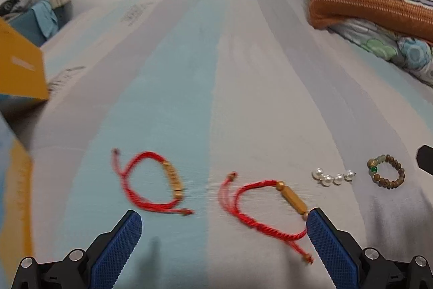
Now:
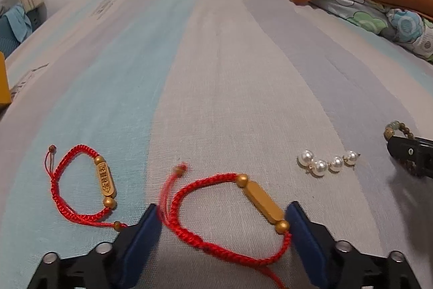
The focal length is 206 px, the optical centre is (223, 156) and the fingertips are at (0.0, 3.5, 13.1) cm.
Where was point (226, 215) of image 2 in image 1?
[269, 207]
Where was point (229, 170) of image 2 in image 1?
[270, 178]
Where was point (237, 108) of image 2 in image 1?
[270, 132]
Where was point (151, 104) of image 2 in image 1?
[203, 123]
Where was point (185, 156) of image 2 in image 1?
[234, 165]
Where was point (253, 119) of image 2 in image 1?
[281, 141]
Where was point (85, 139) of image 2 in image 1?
[149, 147]
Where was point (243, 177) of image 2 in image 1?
[281, 183]
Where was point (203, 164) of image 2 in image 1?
[248, 172]
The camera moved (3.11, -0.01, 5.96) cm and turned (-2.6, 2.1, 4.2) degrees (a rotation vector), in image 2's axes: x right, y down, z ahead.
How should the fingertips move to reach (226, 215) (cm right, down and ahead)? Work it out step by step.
Match in image 1: (269, 207)
Lens distortion: too large to triangulate
Depth by eye ≈ 11.4 cm
Right of the camera = (x − centre x) × depth ÷ focal length = (226 − 223) × 11.4 ÷ 206 = 0.2 cm
Down from the camera = (y − centre y) × depth ÷ focal length = (215 − 156) × 11.4 ÷ 206 = 3.3 cm
Offset = (right, down, depth) − fingertips = (0.2, 3.3, 11.4) − (0.0, 3.5, 13.1) = (0.2, -0.2, -1.7) cm
If I closed now, would that point be between the fingertips? yes
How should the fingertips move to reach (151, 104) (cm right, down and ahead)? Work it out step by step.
Match in image 1: (203, 123)
Lens distortion: too large to triangulate
Depth by eye ≈ 17.6 cm
Right of the camera ≈ -6.5 cm
Down from the camera ≈ -4.7 cm
Offset = (right, down, depth) − fingertips = (-6.5, -4.7, 17.6) − (0.0, 3.5, 13.1) = (-6.5, -8.2, 4.5) cm
If I closed now, would that point be between the fingertips? no
